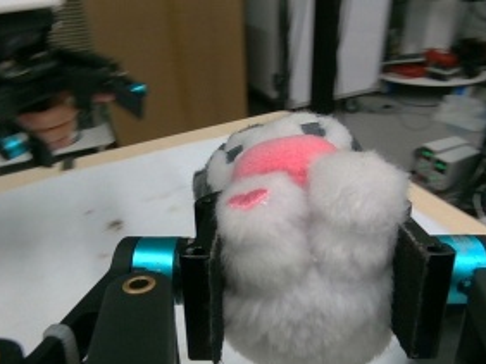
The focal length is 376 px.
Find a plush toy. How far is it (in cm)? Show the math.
Location: (309, 259)
Edges: (222, 246), (395, 246)
Apparent size = 395 - 222 = 173 px
Actual size ≈ 3.8 cm
Depth = focal length * actual size / apparent size = 376 * 3.8 / 173 = 8.3 cm
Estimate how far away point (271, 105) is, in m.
2.371
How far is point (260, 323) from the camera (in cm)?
8.2
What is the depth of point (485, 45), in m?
2.771
